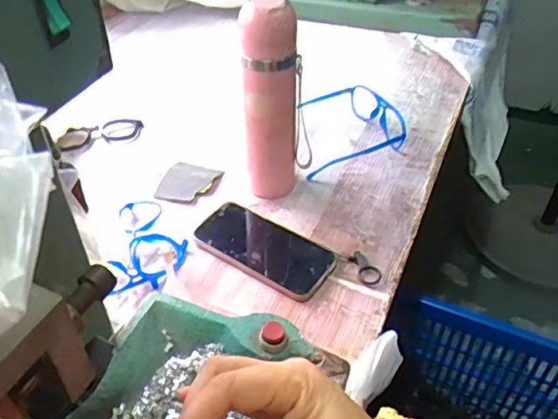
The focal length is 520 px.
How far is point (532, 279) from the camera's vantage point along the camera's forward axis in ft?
5.155

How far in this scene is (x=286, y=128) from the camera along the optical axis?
2.055 ft

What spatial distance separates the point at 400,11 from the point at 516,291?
0.898 metres

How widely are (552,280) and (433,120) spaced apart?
996 mm

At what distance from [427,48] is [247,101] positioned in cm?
52.7

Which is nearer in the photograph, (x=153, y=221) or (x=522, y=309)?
(x=153, y=221)

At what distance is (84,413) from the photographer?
384 mm

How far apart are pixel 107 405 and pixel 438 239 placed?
4.322 ft

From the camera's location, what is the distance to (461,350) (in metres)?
1.009

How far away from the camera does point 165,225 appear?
61.9cm

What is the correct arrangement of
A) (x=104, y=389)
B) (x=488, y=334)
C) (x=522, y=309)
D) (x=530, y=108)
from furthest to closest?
(x=530, y=108)
(x=522, y=309)
(x=488, y=334)
(x=104, y=389)

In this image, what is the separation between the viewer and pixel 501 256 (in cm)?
159.0

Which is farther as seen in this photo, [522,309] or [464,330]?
[522,309]

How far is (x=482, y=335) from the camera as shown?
963mm

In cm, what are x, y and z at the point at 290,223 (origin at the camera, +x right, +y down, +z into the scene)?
(1.4, 1.7, 63.8)

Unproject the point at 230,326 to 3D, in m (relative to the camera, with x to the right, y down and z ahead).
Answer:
(-0.042, 0.100, 0.446)

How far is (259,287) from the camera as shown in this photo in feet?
1.850

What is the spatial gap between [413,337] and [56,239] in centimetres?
80.7

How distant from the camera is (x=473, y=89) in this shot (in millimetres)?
906

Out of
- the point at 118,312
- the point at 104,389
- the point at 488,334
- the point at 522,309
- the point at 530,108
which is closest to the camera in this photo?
the point at 104,389

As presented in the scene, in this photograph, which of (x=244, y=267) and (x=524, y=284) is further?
(x=524, y=284)

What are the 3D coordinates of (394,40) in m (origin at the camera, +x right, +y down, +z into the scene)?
(0.225, -0.331, 1.039)

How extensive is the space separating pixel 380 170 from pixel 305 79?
0.502 meters
